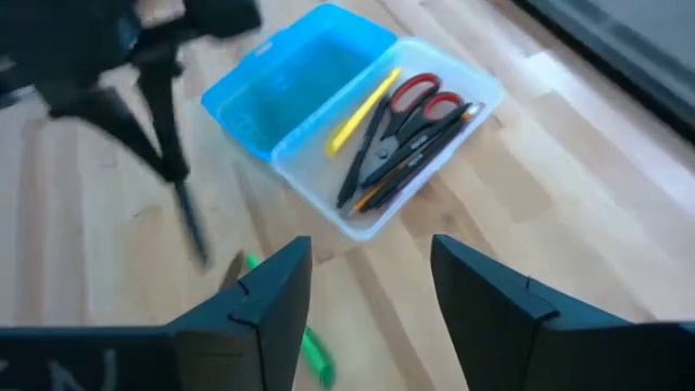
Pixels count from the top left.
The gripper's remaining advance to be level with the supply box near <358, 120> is 29 cm.
